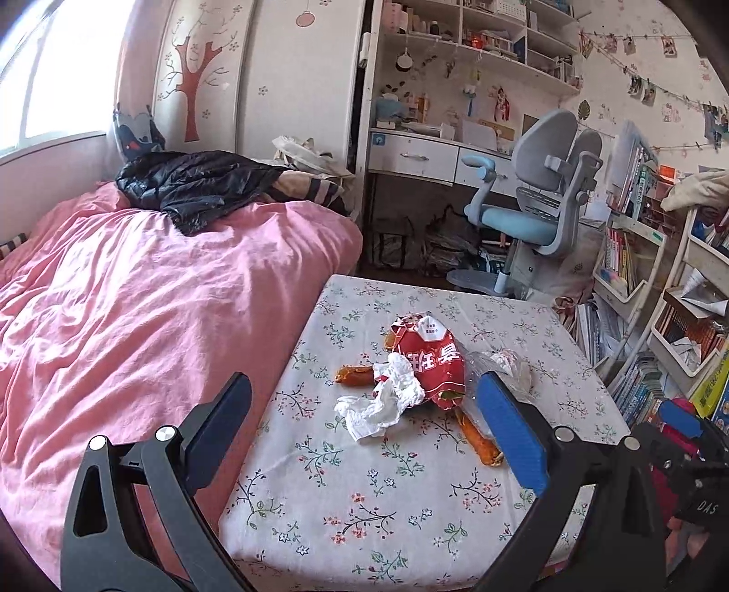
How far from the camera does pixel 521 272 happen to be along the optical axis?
4.264 ft

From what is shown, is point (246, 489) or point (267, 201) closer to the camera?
point (246, 489)

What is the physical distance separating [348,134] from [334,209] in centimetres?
44.8

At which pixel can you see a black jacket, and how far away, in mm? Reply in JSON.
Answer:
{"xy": [196, 186], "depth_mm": 705}

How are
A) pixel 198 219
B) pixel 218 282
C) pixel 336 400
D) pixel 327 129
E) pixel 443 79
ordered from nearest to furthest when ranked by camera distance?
pixel 336 400 → pixel 218 282 → pixel 198 219 → pixel 327 129 → pixel 443 79

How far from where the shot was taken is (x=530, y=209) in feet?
2.638

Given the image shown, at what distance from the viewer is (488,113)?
139.3cm

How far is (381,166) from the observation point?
1212mm

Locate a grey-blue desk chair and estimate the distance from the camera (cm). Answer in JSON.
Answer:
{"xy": [538, 205], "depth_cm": 78.7}

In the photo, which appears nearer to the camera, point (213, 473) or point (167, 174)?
point (213, 473)

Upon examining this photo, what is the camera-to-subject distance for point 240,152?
3.872 feet

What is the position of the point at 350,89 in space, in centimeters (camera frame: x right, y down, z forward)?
(-5.4, -92.2, 100.6)

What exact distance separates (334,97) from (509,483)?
54.64 inches

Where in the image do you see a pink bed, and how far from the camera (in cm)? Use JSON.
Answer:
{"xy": [136, 328], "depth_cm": 24.9}

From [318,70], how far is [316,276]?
109.0 centimetres

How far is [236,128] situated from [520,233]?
1342mm

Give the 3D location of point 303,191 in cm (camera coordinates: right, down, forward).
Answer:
(-18.2, -32.4, 80.7)

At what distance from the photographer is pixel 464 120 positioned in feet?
4.679

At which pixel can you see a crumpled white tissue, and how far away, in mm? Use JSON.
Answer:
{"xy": [382, 405], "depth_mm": 266}

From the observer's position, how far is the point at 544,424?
69 mm

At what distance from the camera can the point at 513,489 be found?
20.4 centimetres

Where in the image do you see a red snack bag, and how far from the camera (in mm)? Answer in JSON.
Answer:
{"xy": [433, 359], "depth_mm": 312}

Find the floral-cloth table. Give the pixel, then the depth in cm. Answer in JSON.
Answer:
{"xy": [364, 491], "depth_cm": 20.8}
